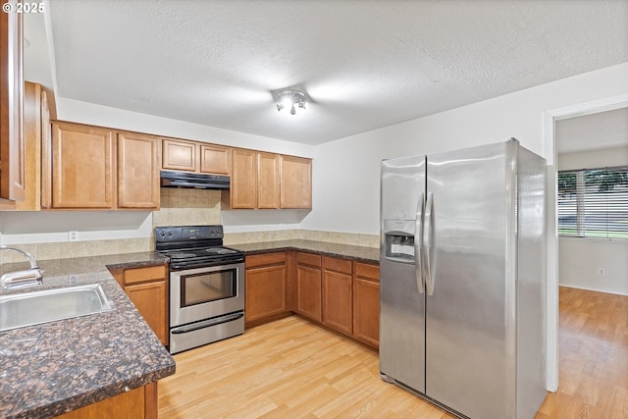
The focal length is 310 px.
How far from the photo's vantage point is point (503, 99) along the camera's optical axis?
2.56 m

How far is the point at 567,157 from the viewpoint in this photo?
5176mm

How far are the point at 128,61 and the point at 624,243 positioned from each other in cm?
664

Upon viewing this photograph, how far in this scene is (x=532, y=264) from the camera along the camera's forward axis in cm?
205

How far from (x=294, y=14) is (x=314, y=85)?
0.85m

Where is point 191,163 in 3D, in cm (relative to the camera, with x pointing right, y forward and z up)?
(-131, 331, 49)

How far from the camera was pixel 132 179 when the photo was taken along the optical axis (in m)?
2.94

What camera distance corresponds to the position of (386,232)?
2.43 m

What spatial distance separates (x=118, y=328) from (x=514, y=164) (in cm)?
214

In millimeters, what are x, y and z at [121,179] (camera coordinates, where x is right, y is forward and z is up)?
(-1797, 2875, 283)

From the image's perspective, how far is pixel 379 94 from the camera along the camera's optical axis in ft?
8.28

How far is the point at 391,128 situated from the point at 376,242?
1.31 meters

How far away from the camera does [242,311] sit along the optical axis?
333 cm

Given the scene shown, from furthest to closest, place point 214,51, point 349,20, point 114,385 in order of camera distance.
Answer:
1. point 214,51
2. point 349,20
3. point 114,385

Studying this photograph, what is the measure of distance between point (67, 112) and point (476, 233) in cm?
335

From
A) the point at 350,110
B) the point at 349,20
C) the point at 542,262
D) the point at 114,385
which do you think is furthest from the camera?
the point at 350,110

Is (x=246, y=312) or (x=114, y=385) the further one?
(x=246, y=312)

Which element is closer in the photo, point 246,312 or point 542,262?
point 542,262

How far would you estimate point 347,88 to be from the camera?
240 centimetres

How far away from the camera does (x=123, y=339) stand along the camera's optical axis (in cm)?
112

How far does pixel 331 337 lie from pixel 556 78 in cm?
299

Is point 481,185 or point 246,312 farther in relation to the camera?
point 246,312

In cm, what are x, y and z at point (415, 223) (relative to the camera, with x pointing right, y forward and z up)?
(72, 220, -10)
